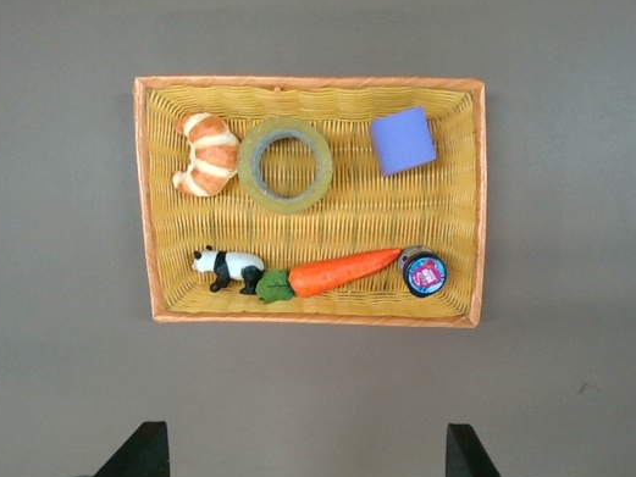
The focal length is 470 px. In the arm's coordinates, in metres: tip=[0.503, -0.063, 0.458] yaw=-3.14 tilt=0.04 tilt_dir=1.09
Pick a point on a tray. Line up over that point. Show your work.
Tray: pixel (308, 311)
Where the gripper would land: (336, 280)
Error right in the image: about -0.035 m
Error up in the image: about -0.036 m
Image right, in the arm's axes = (cos(yaw), sin(yaw)) = (cos(-3.14), sin(-3.14)) = (-1.000, -0.002)
Image up, in the arm's axes = (-sin(yaw), cos(yaw)) = (0.002, -1.000)
Move = error right * image right + error up * image up = -0.035 * (-1.000, -0.002) + (-0.036) * (0.002, -1.000) = (0.035, 0.036) m
New position = tip + move = (0.503, -0.063) + (0.035, 0.036) = (0.538, -0.027) m
Distance to move = sqrt(0.035^2 + 0.036^2) = 0.050 m
Lined up before the move (within 0.02 m)? 0.050 >= 0.02, so no
